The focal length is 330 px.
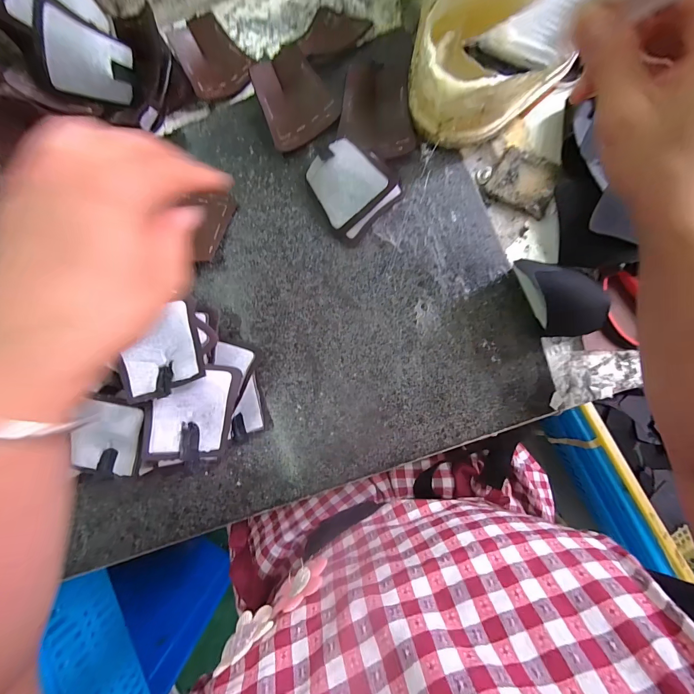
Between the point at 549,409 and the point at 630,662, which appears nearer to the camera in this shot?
the point at 630,662

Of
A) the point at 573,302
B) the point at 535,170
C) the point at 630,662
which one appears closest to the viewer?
the point at 630,662

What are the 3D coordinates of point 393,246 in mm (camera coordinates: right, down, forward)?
(46, -98, 325)

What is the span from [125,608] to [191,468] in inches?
22.91

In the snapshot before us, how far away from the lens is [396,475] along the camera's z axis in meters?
0.367

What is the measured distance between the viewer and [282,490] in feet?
1.069

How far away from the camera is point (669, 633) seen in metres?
0.149

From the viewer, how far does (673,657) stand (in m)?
0.140

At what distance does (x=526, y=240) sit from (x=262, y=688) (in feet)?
1.292

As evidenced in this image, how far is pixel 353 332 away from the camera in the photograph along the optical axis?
32.5cm

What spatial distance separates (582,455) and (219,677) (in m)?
0.646

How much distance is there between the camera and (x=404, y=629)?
0.166 m

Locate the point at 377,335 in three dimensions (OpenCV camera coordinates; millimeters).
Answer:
(29, -11, 323)

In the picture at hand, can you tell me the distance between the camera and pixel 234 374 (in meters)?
0.303

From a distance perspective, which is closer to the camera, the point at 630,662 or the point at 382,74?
the point at 630,662

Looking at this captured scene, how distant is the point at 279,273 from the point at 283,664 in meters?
0.288

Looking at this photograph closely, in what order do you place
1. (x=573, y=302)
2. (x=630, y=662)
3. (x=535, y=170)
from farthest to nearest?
(x=535, y=170) → (x=573, y=302) → (x=630, y=662)

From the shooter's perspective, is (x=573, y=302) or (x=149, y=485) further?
(x=149, y=485)

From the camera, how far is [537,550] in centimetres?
19.3

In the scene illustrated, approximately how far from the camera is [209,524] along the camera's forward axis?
330mm

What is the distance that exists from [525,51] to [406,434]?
0.974ft

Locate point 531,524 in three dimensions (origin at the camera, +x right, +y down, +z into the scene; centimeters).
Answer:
(12.1, 11.6, 21.8)

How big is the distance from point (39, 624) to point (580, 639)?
0.954ft
